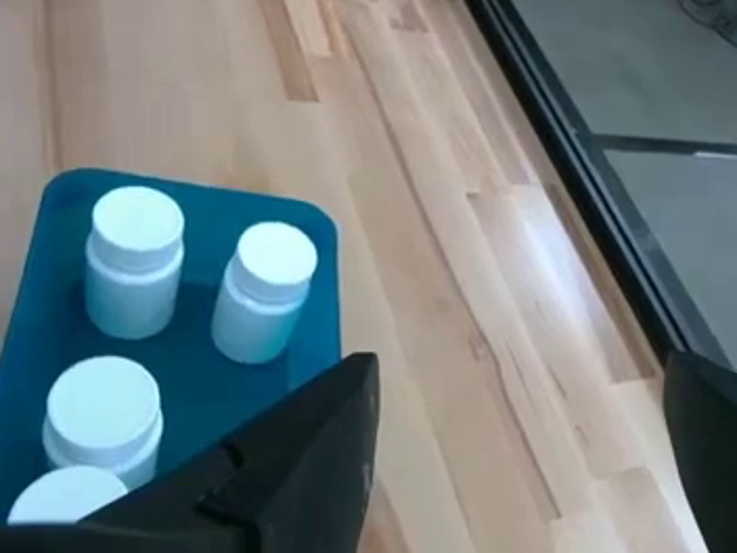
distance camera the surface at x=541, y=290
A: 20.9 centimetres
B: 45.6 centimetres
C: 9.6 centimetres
B: 45.6 centimetres
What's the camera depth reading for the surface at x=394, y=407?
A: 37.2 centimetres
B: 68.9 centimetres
A: 37.2 centimetres
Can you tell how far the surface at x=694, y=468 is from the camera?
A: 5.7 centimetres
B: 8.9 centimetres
B: 8.9 centimetres
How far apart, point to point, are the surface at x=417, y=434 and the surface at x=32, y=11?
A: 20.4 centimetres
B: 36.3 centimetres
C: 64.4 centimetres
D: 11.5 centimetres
B: 36.3 centimetres
